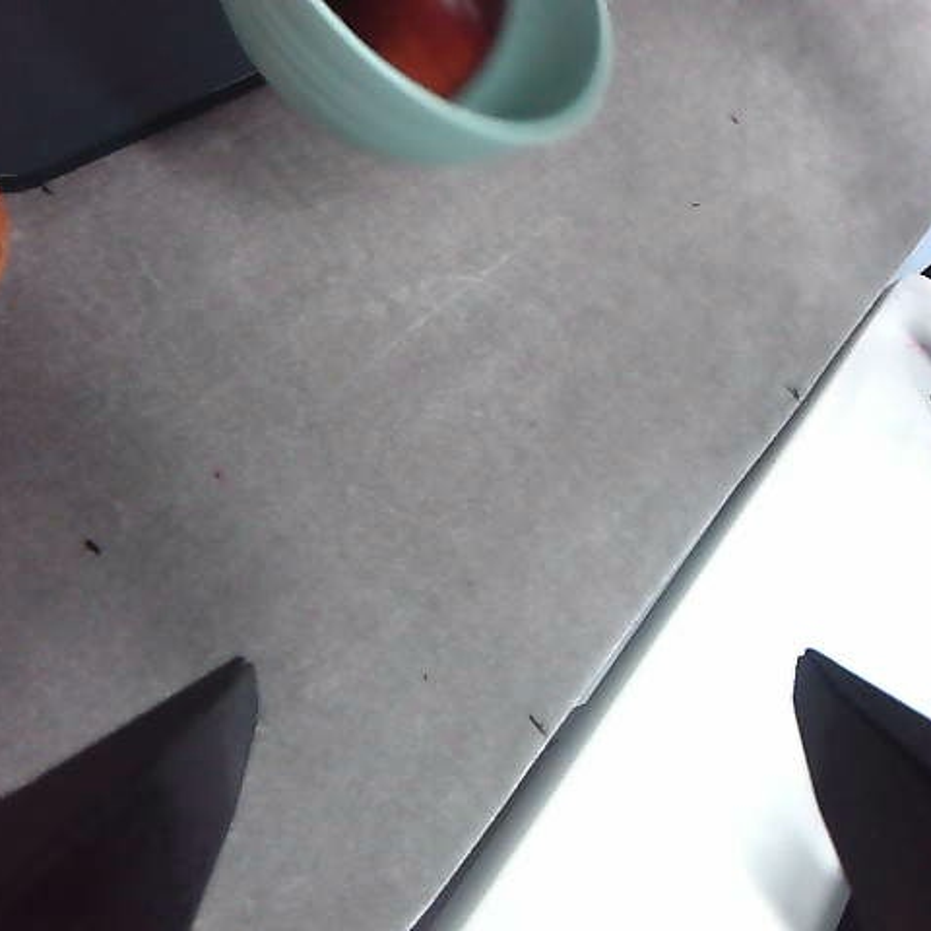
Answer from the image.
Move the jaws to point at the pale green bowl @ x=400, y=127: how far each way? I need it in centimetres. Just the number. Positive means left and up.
[4, 7]
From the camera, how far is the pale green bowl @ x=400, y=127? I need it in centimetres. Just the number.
26
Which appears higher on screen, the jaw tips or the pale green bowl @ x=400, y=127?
the pale green bowl @ x=400, y=127
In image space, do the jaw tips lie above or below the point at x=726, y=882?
above
